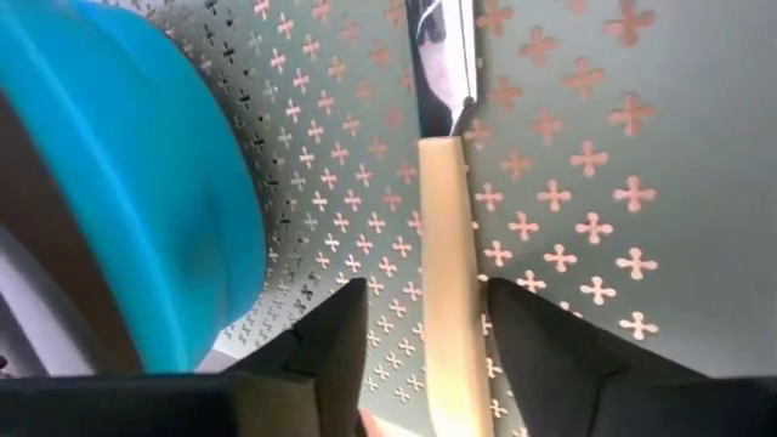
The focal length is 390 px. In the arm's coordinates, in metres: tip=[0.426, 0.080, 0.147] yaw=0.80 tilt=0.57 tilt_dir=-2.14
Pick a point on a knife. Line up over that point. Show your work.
Knife: at (448, 244)
Spot straight below the gripper: (429, 288)
Offset right in the picture: about 0.007 m
Offset up in the picture: about 0.020 m
Picture right, in the arm's axes = (cos(yaw), sin(yaw)) = (cos(0.80), sin(0.80)) = (0.697, 0.717)
Picture up, in the arm's axes = (-sin(yaw), cos(yaw)) = (-0.717, 0.697)
Move = offset right * picture right + offset up * picture up = 0.007 * (0.697, 0.717) + 0.020 * (-0.717, 0.697) = (-0.009, 0.019) m
New position = tip + move = (0.426, 0.080) + (-0.009, 0.019) = (0.417, 0.099) m
Distance to move = sqrt((-0.009)^2 + 0.019^2) = 0.021 m
Lined up before the move (within 0.02 m)? 0.021 >= 0.02, so no
